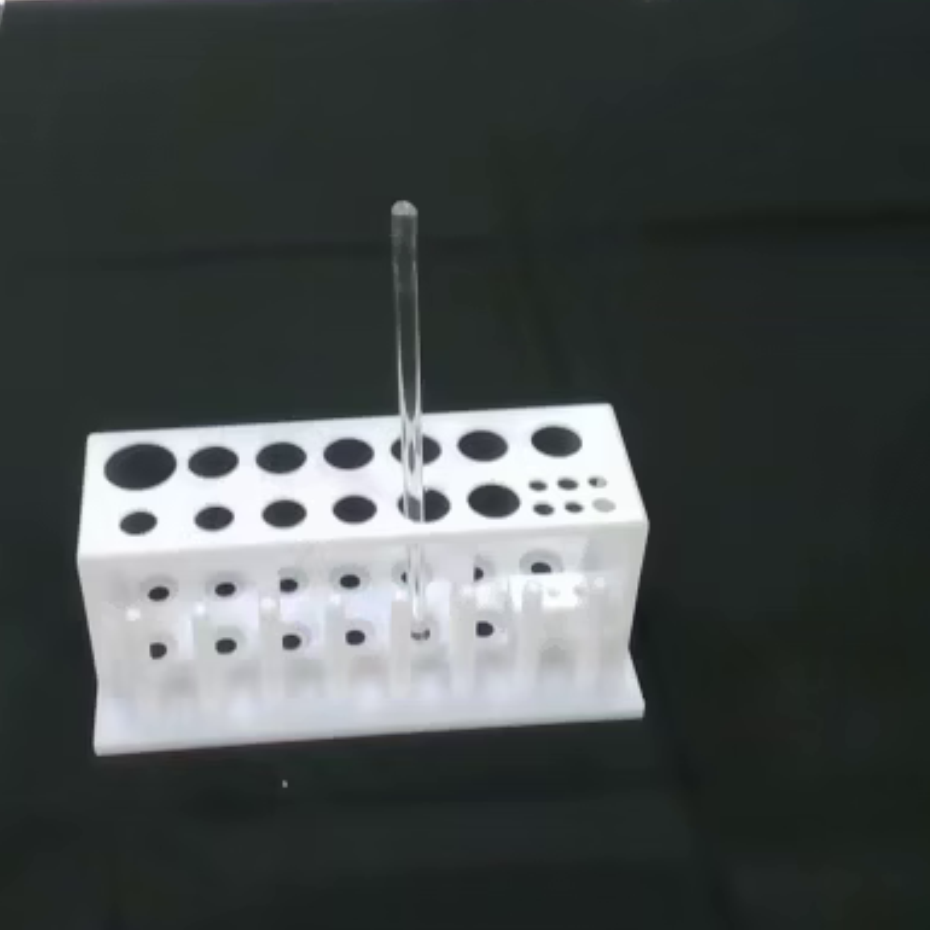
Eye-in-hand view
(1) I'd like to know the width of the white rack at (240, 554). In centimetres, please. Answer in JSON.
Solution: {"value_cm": 13.0}
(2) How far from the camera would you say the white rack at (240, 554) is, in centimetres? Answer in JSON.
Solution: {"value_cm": 58.4}
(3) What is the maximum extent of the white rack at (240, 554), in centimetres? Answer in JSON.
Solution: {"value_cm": 22.6}
